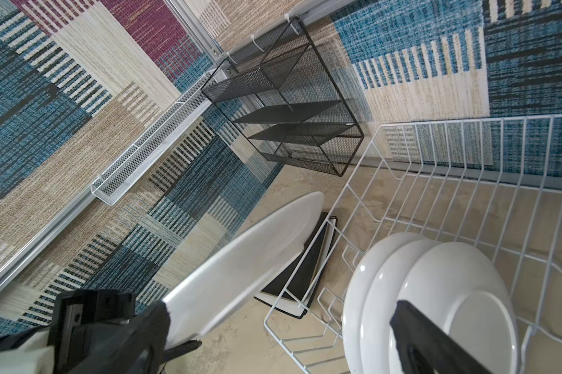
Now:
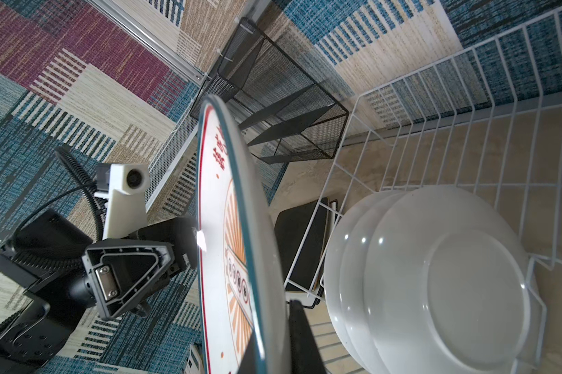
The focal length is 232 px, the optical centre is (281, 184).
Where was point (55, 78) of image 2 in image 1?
[55, 6]
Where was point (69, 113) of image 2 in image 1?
[64, 51]
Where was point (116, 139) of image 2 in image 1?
[112, 94]
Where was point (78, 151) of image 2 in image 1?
[66, 96]
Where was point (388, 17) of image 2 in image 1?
[433, 65]
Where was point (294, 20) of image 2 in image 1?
[342, 35]
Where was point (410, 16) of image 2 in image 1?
[455, 71]
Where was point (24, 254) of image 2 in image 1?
moved
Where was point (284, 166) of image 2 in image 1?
[280, 166]
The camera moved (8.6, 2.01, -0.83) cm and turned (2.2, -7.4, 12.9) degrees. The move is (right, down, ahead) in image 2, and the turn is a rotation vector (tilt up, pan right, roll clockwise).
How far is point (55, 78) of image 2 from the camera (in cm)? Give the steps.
Same point in image 1: (55, 6)
Lens distortion: small, but non-square pixels can throw off triangulation
Depth ≈ 60.8 cm
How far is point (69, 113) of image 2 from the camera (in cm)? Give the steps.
Same point in image 1: (64, 51)
Lens distortion: small, but non-square pixels can throw off triangulation
Depth ≈ 62.2 cm
